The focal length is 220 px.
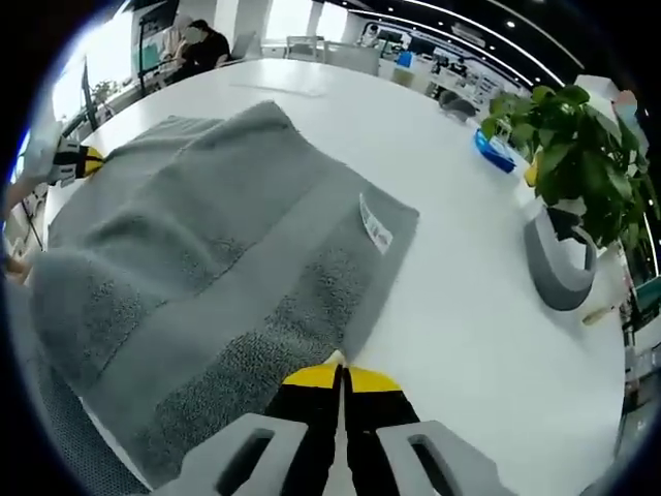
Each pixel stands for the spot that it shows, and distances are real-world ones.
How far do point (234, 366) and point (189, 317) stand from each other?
0.043 metres

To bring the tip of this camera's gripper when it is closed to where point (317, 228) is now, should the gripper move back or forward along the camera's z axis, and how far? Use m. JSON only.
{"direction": "forward", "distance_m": 0.036}

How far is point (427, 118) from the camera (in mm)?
433

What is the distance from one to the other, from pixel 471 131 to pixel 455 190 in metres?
0.486

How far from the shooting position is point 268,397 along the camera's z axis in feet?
0.323

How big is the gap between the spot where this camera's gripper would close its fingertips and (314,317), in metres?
0.033

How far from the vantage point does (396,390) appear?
79mm

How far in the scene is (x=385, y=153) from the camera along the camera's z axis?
26.4 centimetres

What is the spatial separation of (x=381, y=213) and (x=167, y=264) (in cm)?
18.2

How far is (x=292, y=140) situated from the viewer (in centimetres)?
22.3

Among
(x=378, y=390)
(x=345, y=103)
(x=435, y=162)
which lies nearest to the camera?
(x=378, y=390)

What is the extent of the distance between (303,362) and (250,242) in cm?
9.1

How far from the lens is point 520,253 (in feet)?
0.720

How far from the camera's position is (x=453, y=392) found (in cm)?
11.9

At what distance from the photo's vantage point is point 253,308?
124 mm

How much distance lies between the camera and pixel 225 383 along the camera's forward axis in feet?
0.316

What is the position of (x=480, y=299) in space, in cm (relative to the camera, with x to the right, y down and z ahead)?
(13.0, 3.4, 16.6)

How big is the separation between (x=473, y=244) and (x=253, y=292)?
8.47 inches

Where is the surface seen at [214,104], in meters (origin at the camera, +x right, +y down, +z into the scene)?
(-0.249, -0.315, 0.301)

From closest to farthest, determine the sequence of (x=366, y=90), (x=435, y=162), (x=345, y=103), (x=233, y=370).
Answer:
(x=233, y=370) < (x=435, y=162) < (x=345, y=103) < (x=366, y=90)

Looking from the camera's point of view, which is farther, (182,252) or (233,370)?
(182,252)

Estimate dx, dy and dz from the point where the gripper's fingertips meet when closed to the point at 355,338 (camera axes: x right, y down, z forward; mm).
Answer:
(0, -8, 2)

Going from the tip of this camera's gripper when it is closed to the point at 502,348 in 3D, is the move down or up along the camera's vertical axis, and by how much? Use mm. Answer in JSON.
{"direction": "down", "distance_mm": 23}

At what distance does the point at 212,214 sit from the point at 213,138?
0.394ft

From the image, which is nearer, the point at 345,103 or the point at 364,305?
the point at 364,305

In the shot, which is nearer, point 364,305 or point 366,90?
point 364,305

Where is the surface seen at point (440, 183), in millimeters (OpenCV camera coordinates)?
(135, -103, 252)
